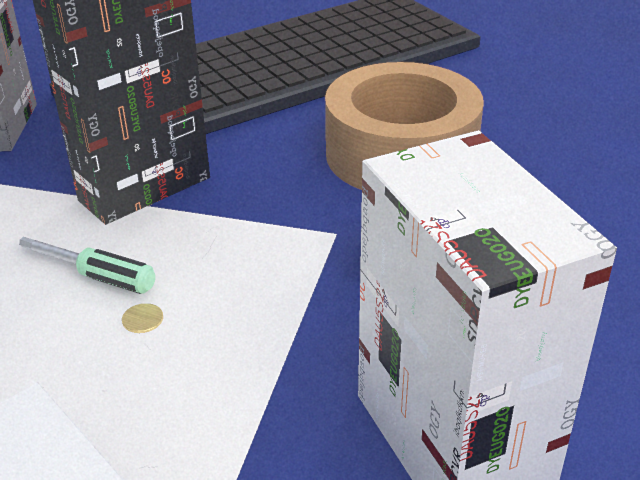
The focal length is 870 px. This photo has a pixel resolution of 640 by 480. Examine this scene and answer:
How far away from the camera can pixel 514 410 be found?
354mm

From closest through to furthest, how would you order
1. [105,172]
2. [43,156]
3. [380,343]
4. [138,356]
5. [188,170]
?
[380,343]
[138,356]
[105,172]
[188,170]
[43,156]

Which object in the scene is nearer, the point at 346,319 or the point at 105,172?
the point at 346,319

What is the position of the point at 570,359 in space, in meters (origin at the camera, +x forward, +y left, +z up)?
(0.350, -0.101, -0.048)

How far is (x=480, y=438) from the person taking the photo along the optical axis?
1.166ft

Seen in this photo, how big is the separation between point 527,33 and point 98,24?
0.453 metres

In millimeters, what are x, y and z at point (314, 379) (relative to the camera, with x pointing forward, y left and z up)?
(471, 3, -76)

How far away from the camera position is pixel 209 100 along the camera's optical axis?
2.253ft

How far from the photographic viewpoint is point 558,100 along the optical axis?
0.714m

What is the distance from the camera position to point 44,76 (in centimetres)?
76.1

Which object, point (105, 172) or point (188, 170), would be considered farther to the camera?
point (188, 170)

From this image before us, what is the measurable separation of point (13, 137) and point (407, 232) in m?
0.425

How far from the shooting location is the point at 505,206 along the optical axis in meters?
0.341

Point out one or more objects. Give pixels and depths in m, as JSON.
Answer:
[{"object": "box", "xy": [474, 311], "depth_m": 0.311}]

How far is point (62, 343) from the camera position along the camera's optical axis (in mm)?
495

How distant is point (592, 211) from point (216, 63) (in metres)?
0.338

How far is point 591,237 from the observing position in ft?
1.063

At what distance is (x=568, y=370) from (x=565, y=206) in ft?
0.224
